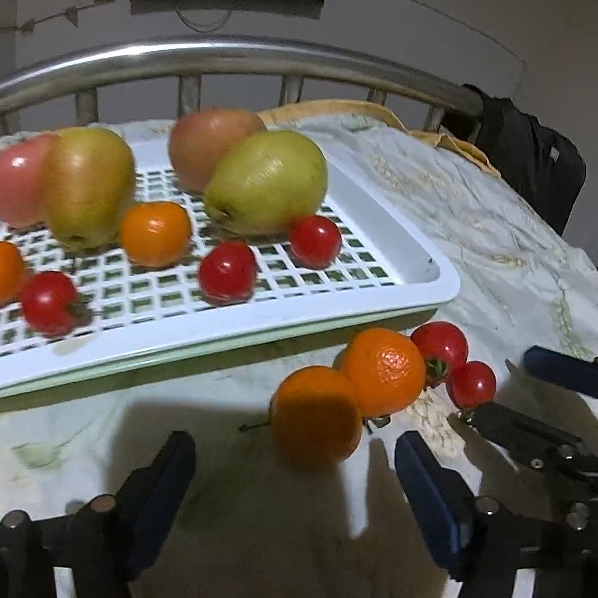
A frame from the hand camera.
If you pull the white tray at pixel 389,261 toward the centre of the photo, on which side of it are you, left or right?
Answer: Left
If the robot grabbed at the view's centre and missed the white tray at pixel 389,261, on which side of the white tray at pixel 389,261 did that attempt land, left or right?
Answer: Left
